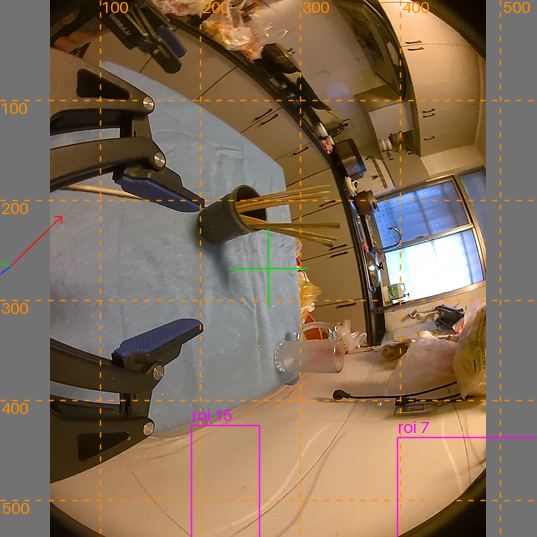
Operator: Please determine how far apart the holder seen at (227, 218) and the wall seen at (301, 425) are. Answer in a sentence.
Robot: A string stretched from the holder seen at (227, 218) to the wall seen at (301, 425) would measure 51.7cm.
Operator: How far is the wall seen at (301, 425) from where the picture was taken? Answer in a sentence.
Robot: The image puts the wall seen at (301, 425) at a depth of 39.9cm.
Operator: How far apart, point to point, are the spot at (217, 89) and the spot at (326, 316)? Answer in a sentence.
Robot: The spot at (217, 89) and the spot at (326, 316) sit about 162.0cm from each other.
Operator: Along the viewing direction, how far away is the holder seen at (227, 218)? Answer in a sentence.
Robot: From where the picture was taken, the holder seen at (227, 218) is about 31.6cm away.
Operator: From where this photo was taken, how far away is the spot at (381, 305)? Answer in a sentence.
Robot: Measured from the camera, the spot at (381, 305) is 158.8cm away.
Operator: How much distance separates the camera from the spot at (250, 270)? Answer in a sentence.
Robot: As far as I can tell, the spot at (250, 270) is 44.7cm from the camera.
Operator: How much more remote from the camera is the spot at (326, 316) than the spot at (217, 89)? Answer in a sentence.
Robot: Compared with the spot at (217, 89), the spot at (326, 316) is farther from the lens by 60.2cm.
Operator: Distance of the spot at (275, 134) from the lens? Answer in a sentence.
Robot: As far as I can tell, the spot at (275, 134) is 118.4cm from the camera.
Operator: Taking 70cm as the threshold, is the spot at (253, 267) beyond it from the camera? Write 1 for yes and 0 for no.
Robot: 0
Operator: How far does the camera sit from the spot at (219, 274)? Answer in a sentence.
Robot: The spot at (219, 274) is at a depth of 37.7cm.
